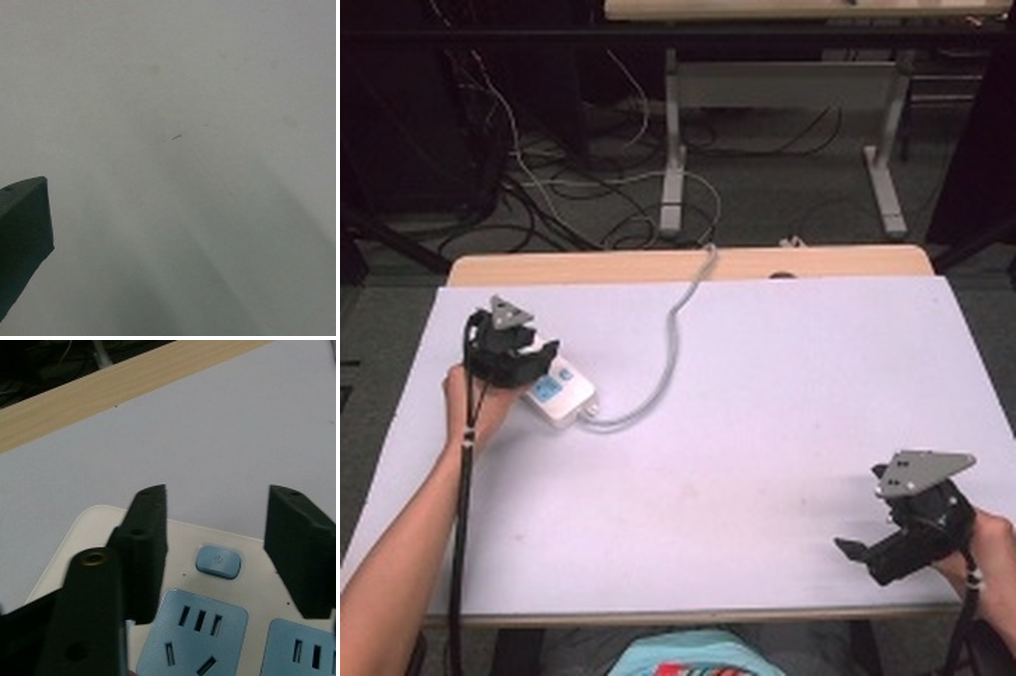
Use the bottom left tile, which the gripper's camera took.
Prompt: Does the small blue switch button near (219, 561) measure wider than 1 inch across?
[A] Yes
[B] No
Response: B

Prompt: i need the depth for the small blue switch button near (219, 561)
[A] 5 inches
[B] 3 inches
Response: A

